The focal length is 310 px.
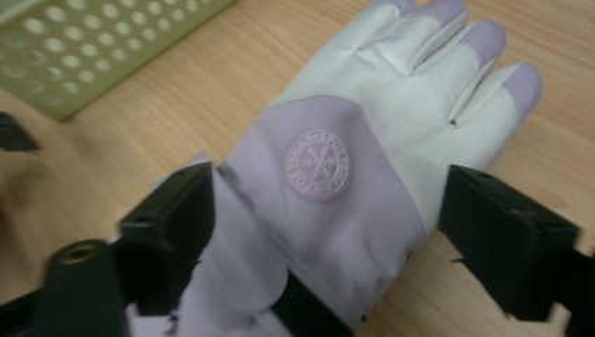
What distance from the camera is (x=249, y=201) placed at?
123 millimetres

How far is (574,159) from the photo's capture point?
18.6cm

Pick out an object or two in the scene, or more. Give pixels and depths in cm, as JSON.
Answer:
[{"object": "top glove", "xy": [337, 211], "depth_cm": 12.3}]

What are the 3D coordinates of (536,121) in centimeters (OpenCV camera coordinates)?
(16.0, -3.2, 20.0)

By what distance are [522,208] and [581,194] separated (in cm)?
16.0

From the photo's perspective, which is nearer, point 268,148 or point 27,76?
point 268,148

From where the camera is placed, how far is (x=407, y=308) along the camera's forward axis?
0.16m

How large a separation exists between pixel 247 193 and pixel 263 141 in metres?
0.02

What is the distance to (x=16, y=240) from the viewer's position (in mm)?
204

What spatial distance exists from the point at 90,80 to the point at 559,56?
0.36 meters

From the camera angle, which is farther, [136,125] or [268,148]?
[136,125]

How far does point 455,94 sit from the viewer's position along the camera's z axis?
0.424 ft

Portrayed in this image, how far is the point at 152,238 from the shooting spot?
0.06 m

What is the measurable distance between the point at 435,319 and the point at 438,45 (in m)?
0.14

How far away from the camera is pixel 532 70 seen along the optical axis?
142mm

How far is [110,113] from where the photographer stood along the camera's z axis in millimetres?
246

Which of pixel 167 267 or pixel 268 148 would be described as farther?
pixel 268 148

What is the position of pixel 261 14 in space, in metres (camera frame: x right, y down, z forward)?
(-0.032, -0.142, 0.279)
